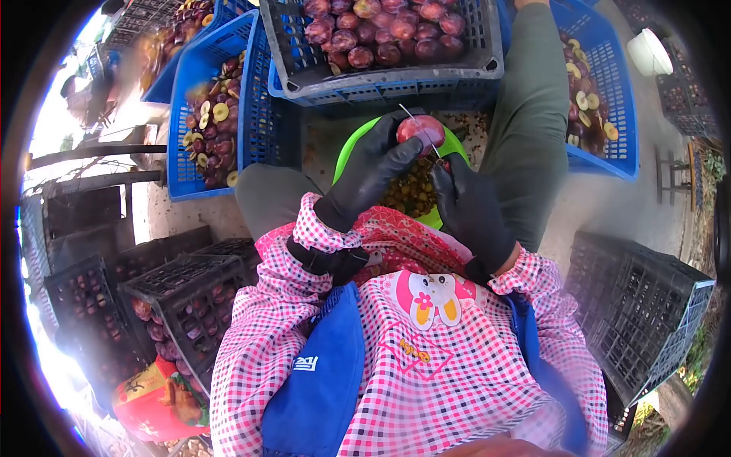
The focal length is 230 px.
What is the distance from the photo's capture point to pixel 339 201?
10.53 inches

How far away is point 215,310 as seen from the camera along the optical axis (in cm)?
43.9

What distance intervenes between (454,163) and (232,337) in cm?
33.7

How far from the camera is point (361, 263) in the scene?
328 mm

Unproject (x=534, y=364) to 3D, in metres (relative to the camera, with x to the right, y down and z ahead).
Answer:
(0.155, 0.127, 0.162)

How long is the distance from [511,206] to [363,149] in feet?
0.678

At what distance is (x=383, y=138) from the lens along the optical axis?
0.248m

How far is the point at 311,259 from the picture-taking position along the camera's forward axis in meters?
0.295

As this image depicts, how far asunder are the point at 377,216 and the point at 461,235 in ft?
0.702

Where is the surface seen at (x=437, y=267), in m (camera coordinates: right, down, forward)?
(0.090, 0.049, 0.338)

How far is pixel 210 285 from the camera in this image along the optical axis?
16.96 inches

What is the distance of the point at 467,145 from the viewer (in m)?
0.630

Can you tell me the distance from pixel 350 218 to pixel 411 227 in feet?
0.543

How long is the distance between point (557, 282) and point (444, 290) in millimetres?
175

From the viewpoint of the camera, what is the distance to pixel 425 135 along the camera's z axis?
0.231 metres

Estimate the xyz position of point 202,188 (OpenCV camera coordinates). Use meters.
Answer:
(-0.608, -0.164, 0.642)

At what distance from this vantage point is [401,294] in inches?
10.77

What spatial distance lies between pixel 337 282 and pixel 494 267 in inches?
8.70
